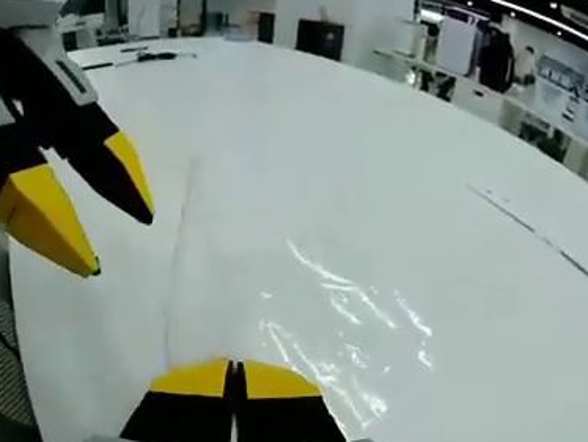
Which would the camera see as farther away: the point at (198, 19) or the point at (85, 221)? The point at (198, 19)
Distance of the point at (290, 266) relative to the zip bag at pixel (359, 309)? 70 mm
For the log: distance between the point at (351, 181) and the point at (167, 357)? 321 mm
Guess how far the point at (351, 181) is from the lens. 435 mm
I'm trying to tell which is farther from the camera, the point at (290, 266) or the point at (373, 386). The point at (290, 266)
